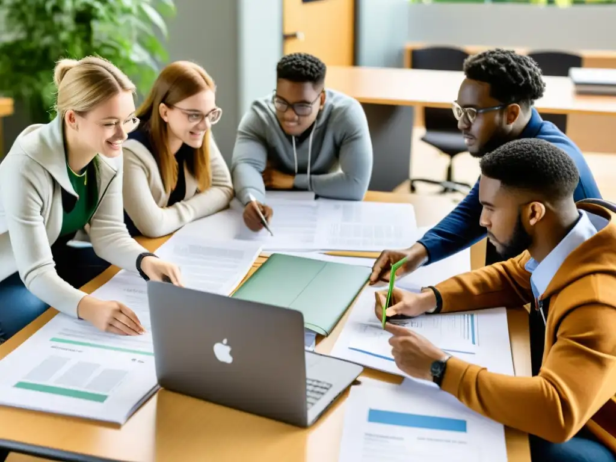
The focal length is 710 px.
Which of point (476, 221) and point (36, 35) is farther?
point (36, 35)

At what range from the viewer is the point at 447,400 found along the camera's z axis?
120 centimetres

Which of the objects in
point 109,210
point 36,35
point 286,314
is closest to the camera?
point 286,314

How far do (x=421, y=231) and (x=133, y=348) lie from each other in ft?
2.96

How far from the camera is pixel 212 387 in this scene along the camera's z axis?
1.18 m

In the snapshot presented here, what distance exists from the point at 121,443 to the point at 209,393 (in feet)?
0.53

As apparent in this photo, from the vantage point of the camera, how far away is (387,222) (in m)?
2.00

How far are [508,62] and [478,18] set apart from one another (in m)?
3.75

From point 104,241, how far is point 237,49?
6.29 ft

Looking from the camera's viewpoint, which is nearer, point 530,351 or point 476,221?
point 530,351

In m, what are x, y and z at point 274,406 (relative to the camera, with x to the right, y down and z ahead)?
(-0.05, 0.28, 1.14)

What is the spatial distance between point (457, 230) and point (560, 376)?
0.69m

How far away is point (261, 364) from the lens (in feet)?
3.65

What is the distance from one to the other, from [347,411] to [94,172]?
36.5 inches

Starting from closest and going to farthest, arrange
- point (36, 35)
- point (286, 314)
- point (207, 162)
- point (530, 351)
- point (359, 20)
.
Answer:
point (286, 314) → point (530, 351) → point (207, 162) → point (36, 35) → point (359, 20)

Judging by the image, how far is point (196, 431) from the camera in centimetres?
113

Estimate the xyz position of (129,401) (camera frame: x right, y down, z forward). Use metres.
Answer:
(-0.30, 0.28, 1.18)

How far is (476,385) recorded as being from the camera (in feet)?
3.80

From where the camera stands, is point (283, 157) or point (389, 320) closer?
point (389, 320)

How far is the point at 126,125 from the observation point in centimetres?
165

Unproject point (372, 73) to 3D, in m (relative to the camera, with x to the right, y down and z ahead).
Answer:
(0.34, -0.82, 3.71)

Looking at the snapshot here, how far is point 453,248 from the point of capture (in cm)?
176

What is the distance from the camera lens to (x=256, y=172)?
2.23 meters
